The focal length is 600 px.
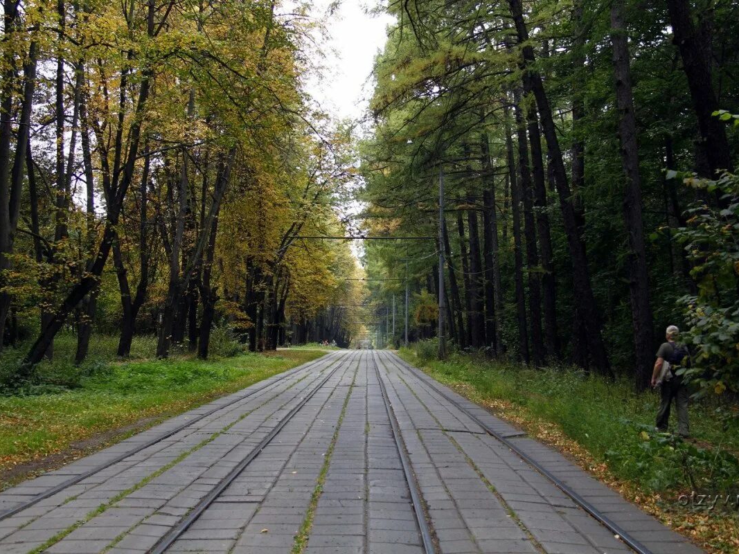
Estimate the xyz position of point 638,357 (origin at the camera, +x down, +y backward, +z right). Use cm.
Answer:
(163, -1220, 545)

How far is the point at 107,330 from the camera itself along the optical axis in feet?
130

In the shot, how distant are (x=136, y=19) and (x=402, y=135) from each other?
23.9ft

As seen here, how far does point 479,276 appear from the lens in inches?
1324

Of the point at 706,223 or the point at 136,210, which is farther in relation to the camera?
the point at 136,210

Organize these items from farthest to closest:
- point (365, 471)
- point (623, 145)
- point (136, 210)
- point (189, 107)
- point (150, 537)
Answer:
point (136, 210), point (189, 107), point (623, 145), point (365, 471), point (150, 537)

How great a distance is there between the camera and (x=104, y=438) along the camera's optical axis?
30.3ft

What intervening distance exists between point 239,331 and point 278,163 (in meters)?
18.2

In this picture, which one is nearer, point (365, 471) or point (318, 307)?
point (365, 471)

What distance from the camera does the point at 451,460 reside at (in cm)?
783

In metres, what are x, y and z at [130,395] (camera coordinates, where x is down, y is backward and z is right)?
(2.76, -13.87, -5.58)

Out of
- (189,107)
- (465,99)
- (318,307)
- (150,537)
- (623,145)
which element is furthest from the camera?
(318,307)

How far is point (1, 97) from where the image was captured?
42.4ft

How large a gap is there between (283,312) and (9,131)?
38516 millimetres

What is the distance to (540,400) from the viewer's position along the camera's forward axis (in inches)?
491

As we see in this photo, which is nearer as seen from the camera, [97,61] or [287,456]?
[287,456]

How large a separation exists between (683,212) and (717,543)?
2.89 m

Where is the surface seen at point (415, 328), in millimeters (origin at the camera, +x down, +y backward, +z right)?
(5645, -65540, 5063)

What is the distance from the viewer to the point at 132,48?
1212 centimetres

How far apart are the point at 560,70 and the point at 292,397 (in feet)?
40.7

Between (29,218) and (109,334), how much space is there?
15.9 meters

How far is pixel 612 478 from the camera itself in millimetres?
7116

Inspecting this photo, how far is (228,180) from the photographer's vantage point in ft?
76.4
